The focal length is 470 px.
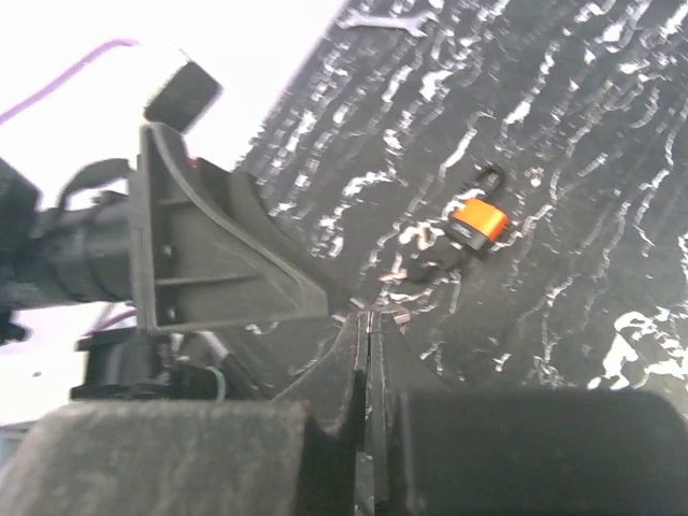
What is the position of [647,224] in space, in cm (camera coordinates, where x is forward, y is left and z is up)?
(33.7, -23.2, 2.6)

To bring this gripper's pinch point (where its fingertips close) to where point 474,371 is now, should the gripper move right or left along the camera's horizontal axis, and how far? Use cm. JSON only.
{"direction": "right", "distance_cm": 9.7}

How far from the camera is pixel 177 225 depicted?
9.54 inches

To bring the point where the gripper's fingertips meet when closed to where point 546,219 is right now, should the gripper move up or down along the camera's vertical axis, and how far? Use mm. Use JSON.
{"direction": "up", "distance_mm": 53}

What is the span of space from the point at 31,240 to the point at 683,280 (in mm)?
415

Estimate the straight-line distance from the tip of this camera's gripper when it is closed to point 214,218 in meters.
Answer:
0.122

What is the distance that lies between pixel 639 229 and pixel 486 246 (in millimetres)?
118

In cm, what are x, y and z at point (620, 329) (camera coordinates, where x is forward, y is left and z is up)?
(32.0, -20.0, -5.2)

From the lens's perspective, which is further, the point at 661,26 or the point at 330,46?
the point at 330,46

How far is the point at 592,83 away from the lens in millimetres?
412

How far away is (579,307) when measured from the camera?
1.122ft

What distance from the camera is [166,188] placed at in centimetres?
24.0

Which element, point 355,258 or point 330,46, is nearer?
point 355,258

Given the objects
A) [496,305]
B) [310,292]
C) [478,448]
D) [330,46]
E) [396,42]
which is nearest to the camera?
[478,448]

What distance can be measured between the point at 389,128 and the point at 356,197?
0.092 m

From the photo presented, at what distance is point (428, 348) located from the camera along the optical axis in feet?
1.323

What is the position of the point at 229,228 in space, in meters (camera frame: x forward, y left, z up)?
(0.237, 0.056, 0.015)

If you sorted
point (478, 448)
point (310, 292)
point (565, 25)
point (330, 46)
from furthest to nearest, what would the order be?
point (330, 46) > point (565, 25) > point (310, 292) > point (478, 448)

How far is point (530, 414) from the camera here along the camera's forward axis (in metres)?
0.032

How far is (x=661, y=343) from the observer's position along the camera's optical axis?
0.302m

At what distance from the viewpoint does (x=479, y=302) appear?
39.2cm

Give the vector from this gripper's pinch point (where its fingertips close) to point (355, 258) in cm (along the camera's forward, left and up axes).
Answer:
(34.5, -0.4, 2.0)

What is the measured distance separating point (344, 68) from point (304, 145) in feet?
0.412

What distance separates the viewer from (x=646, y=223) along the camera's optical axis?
33.8 centimetres

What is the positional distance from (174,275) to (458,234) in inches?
9.80

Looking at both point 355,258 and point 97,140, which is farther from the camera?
point 97,140

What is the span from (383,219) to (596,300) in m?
0.227
